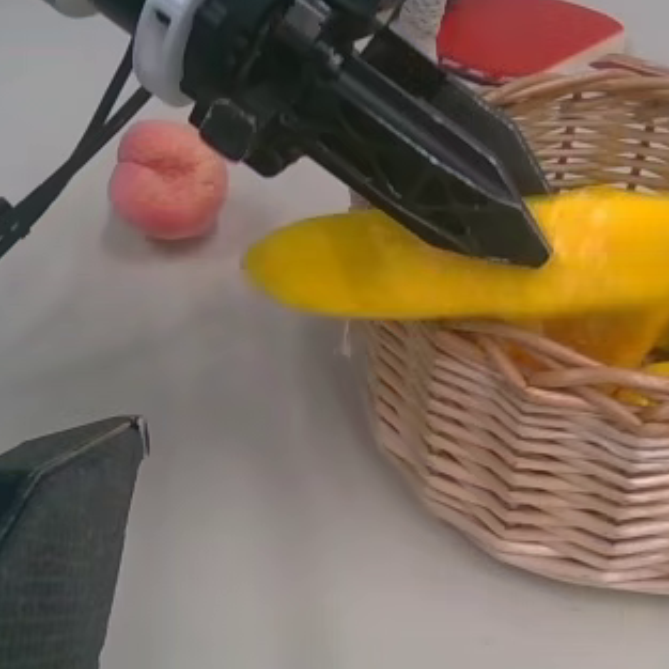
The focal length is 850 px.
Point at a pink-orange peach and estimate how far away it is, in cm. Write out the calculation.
Position in the image: (169, 180)
Edge pixels: (115, 169), (225, 196)
Apparent size = sqrt((225 - 115)^2 + (196 - 169)^2) = 113 px
True size: about 5.0 cm
Distance = focal length * true size / apparent size = 850 * 5.0 / 113 = 37.6 cm
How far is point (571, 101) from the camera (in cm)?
34.6
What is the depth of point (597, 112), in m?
0.354
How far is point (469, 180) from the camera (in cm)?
19.3
